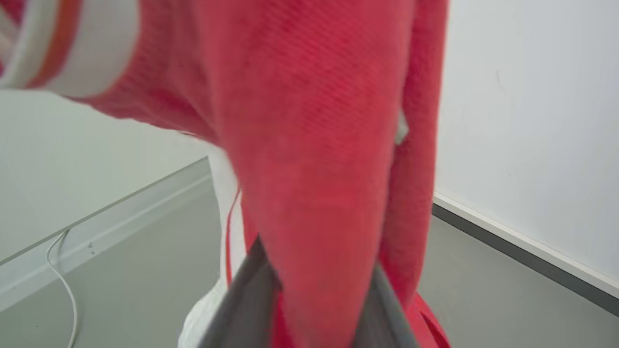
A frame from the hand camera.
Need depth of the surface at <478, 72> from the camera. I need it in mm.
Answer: Maybe 533 millimetres.
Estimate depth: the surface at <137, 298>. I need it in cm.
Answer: 56.8 centimetres or so.
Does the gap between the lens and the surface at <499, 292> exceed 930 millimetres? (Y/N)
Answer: N
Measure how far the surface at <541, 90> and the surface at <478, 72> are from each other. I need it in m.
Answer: About 0.106 metres, straight-line.
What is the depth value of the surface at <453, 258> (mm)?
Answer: Looks like 630 millimetres.
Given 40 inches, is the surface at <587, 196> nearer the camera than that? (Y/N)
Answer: Y
